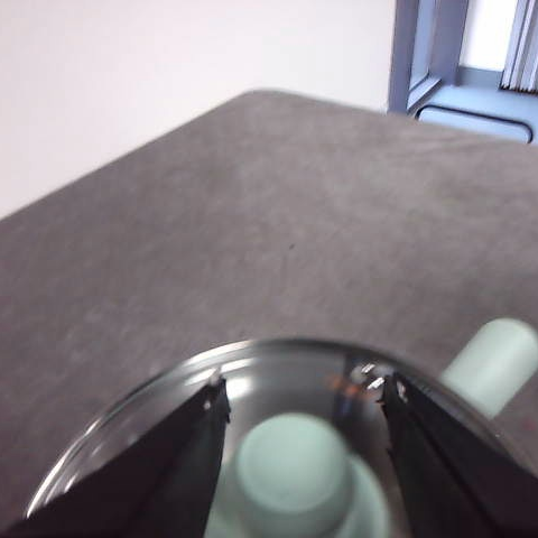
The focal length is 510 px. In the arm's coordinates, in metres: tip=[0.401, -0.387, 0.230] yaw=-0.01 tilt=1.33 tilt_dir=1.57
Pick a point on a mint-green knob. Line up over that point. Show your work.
Mint-green knob: pixel (291, 464)
Going straight down, the gripper lands at: (308, 402)
Gap right in the image ≈ -0.005 m
Gap up in the image ≈ -0.018 m
Image right, in the arm's axes = (cos(yaw), sin(yaw)) = (cos(-0.01), sin(-0.01)) = (1.000, -0.010)
Image up, in the arm's axes = (-sin(yaw), cos(yaw)) = (0.010, 1.000)
Move = gap right × image right + gap up × image up = -0.005 × (1.000, -0.010) + (-0.018) × (0.010, 1.000) = (-0.005, -0.018) m
New position = tip + move = (0.401, -0.387) + (-0.005, -0.018) = (0.396, -0.405) m
Length of the move = √((-0.005)² + (-0.018)²) = 0.019 m
Lined up before moving (within 0.02 m)? 0.019 < 0.02, so yes
